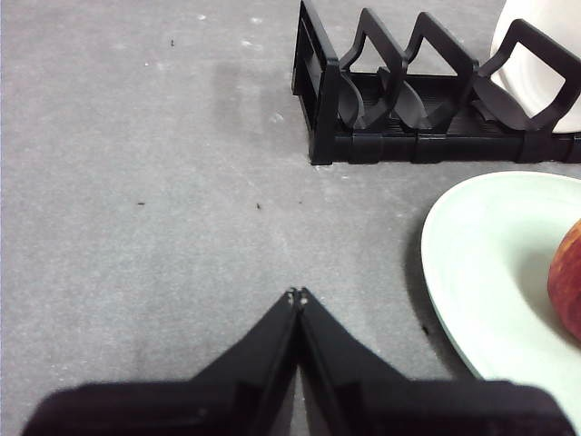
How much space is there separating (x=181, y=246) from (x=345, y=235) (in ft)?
0.329

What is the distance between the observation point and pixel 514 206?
275 millimetres

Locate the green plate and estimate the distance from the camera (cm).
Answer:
(480, 272), 24.2 cm

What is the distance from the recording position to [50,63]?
0.374 metres

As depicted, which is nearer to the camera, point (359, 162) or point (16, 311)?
point (16, 311)

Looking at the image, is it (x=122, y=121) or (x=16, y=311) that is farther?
(x=122, y=121)

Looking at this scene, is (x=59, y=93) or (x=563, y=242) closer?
(x=563, y=242)

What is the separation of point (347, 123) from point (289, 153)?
5.1 centimetres

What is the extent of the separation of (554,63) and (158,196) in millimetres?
318

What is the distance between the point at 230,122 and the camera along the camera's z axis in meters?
0.338

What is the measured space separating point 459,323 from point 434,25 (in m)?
0.249

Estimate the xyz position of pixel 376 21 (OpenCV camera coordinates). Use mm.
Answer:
(61, -153, 321)

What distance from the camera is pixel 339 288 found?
0.756ft

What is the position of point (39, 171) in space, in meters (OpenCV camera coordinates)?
(-0.170, -0.031, 0.273)

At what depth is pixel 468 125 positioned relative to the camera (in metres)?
0.360

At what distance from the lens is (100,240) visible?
0.781 feet

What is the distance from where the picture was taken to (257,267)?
0.235 metres

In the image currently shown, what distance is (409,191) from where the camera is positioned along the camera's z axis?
0.297m

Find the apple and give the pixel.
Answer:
(568, 276)
